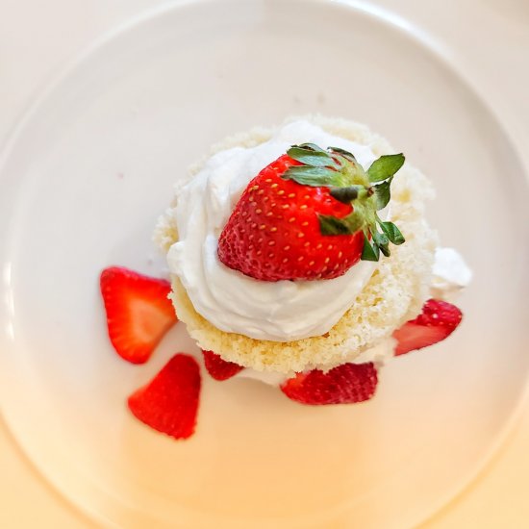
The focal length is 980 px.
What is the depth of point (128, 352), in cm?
30.4
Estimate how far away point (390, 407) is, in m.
0.30
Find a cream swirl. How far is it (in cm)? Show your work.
Location: (237, 288)
Endpoints: (231, 149), (277, 340)
Apparent size = sqrt((277 - 231)**2 + (340 - 149)**2) = 196 px
Physical size ~ 5.2 cm
Distance from the camera = focal length * physical size / apparent size = 980 * 5.2 / 196 = 26.0 cm
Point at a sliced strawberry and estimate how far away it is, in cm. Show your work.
Location: (136, 312)
Endpoints: (126, 268), (146, 361)
Apparent size = sqrt((146 - 126)**2 + (361 - 268)**2) = 95 px
Physical size ~ 3.0 cm
Distance from the camera = focal length * physical size / apparent size = 980 * 3.0 / 95 = 30.9 cm
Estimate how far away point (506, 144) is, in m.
0.32
